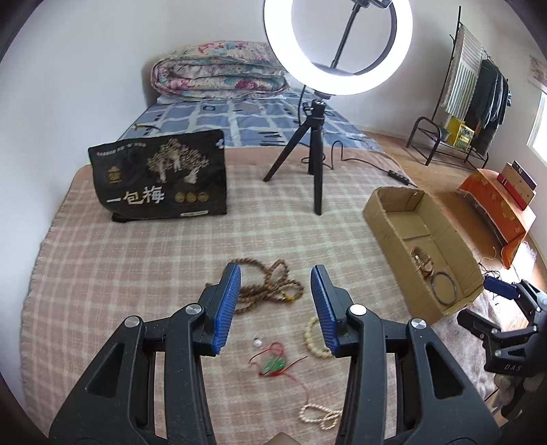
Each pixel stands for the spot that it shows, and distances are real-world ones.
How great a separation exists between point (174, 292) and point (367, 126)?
79.74 inches

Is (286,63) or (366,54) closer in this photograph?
(286,63)

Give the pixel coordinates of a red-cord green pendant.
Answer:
(273, 364)

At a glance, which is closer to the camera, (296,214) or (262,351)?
(262,351)

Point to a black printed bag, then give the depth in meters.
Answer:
(160,178), 0.292 meters

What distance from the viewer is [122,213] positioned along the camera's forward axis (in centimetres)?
30.1

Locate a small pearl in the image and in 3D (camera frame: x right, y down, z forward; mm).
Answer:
(257, 342), at (-20, 146, 213)

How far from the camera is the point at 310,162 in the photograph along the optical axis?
451 mm

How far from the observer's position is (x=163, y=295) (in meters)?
0.239

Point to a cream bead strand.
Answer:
[319, 416]

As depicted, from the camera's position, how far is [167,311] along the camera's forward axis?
22.4cm

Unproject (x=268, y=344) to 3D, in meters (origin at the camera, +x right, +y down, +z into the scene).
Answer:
(-0.007, 0.152, 0.215)

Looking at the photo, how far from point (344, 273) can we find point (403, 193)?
22.7 centimetres

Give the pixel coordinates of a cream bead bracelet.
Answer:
[312, 339]

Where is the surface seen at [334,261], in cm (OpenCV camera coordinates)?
(9.2, 7.0, 31.2)

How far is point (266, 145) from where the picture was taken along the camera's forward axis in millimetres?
590

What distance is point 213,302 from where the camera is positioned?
79 millimetres

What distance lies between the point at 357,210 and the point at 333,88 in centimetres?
24.2

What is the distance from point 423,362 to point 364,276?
0.274 metres

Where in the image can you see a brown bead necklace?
[270, 285]

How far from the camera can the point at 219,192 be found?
32.0 cm

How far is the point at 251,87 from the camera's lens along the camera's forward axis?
928 mm

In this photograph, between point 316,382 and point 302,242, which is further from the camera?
point 302,242
